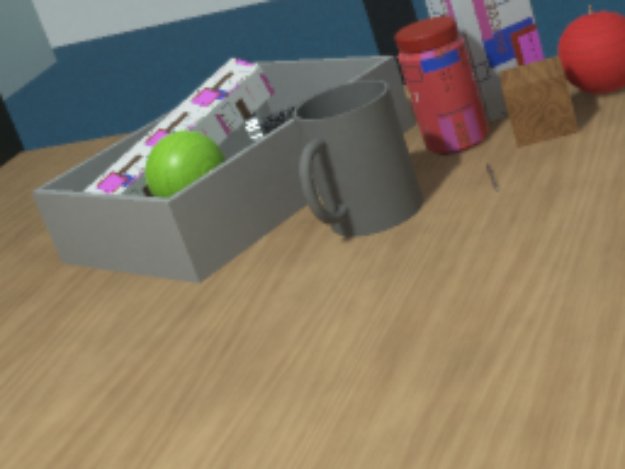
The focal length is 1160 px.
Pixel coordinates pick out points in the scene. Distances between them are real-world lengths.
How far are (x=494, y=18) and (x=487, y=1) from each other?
18mm

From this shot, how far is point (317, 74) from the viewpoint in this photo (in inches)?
46.42

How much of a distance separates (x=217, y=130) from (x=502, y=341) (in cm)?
45.1

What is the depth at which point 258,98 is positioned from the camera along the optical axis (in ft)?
3.648

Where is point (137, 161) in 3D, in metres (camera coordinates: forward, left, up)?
(1.067, 0.159, 0.067)

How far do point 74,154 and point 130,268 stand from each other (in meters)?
0.442

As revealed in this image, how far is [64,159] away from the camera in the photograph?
1.415 m

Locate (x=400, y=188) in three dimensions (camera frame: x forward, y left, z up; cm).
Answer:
(92.7, -7.0, 3.7)

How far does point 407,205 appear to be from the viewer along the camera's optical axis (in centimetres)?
93.4

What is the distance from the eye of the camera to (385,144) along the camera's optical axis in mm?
911

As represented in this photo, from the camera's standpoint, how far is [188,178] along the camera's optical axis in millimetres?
999

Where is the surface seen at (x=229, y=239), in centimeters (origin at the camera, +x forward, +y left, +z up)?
(97.4, 6.8, -0.3)

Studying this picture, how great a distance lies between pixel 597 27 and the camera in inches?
39.83

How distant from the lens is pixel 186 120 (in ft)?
3.557

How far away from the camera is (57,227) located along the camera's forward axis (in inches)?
42.07

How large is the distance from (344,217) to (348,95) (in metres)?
0.111
